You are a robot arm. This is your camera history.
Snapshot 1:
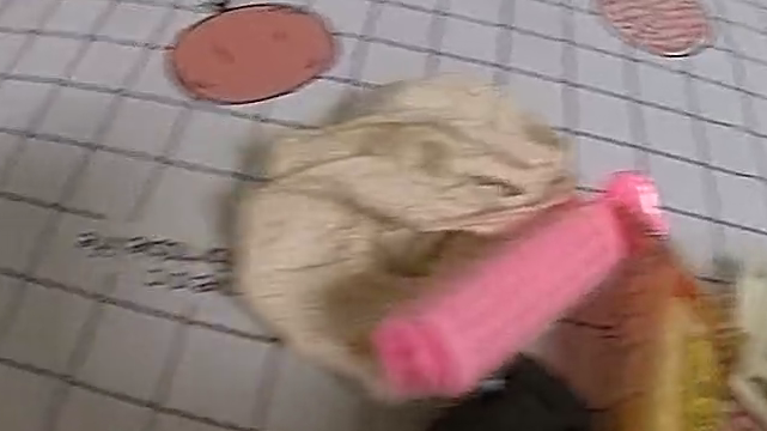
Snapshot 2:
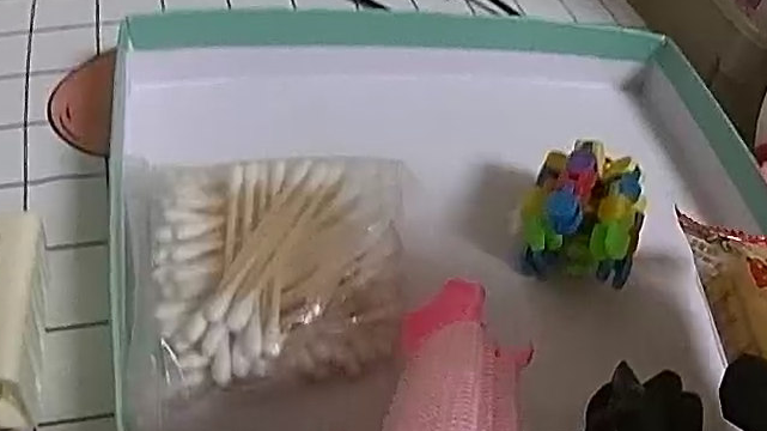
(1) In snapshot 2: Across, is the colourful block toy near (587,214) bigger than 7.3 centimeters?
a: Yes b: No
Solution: b
